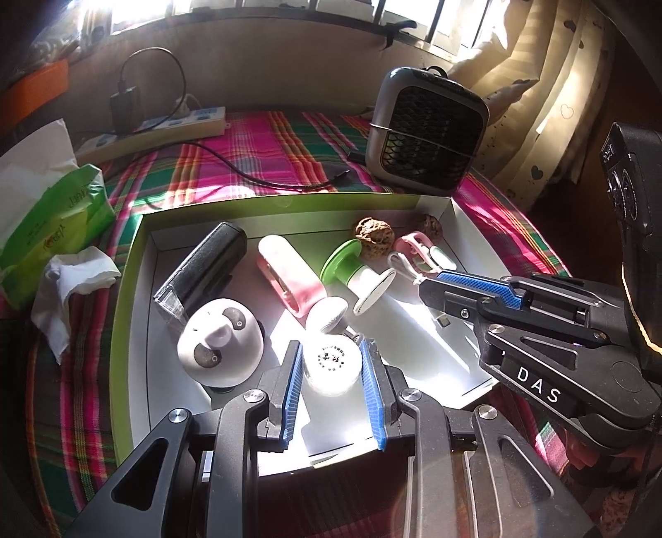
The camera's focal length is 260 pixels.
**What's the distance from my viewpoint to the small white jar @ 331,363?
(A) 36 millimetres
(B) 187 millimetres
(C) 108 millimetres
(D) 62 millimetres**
C

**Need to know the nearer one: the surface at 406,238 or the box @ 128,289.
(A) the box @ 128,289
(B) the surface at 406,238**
A

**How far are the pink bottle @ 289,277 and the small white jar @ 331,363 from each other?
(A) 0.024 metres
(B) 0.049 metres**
B

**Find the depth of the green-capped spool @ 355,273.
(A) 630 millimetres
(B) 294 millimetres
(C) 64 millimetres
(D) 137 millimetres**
D

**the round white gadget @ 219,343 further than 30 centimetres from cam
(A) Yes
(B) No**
B

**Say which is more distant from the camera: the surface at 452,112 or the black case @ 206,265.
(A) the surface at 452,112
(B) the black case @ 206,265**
A

